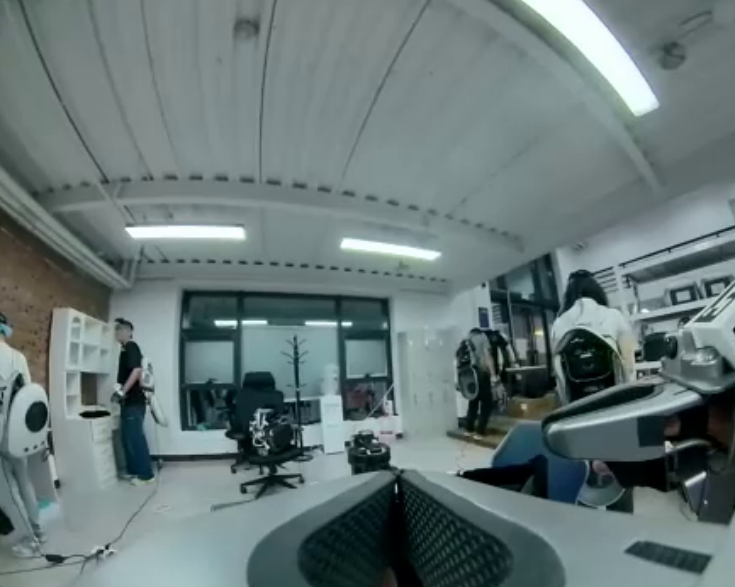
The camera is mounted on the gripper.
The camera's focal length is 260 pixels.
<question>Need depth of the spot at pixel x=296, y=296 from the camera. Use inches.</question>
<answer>about 170.9in</answer>
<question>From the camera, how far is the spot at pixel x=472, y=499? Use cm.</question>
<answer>about 6.5cm</answer>
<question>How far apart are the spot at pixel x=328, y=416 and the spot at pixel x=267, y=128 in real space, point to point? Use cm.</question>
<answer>about 337.2cm</answer>
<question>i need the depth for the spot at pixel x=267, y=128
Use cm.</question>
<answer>about 183.8cm</answer>
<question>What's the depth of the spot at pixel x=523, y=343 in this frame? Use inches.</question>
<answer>about 162.9in</answer>
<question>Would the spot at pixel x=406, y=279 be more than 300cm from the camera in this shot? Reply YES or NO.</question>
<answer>YES</answer>
